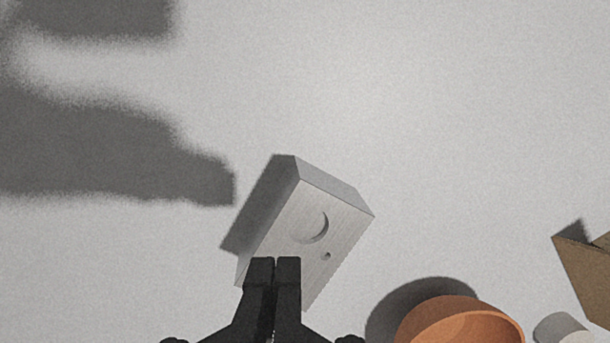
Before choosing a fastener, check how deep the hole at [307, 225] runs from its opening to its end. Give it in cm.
0.5 cm
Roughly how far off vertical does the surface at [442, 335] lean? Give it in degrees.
88°
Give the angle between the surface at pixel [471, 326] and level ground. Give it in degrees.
40°
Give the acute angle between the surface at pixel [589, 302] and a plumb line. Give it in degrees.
18°
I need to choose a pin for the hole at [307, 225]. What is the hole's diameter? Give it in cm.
2.6 cm
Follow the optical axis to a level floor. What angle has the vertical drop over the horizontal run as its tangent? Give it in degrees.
69°
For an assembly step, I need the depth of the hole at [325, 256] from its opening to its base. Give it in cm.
0.4 cm
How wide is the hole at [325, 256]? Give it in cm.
0.7 cm
